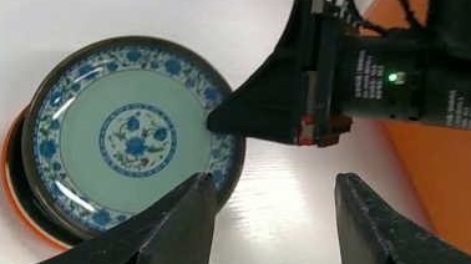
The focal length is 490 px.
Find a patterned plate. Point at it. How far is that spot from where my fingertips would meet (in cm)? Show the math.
Where the fingertips would meet: at (273, 181), depth ≈ 14.9 cm
Patterned plate: at (116, 133), depth ≈ 34.3 cm
Forward = object depth - fingertip depth = 34.3 - 14.9 = 19.4 cm
Right of the fingertips ≈ -11.8 cm
Down from the fingertips ≈ -1.2 cm
Straight-line distance = sqrt(forward^2 + right^2 + down^2) = sqrt(19.4^2 + (-11.8)^2 + (-1.2)^2) = 22.7 cm
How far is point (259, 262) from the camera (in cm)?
40.5
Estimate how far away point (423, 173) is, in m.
0.498
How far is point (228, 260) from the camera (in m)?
0.393
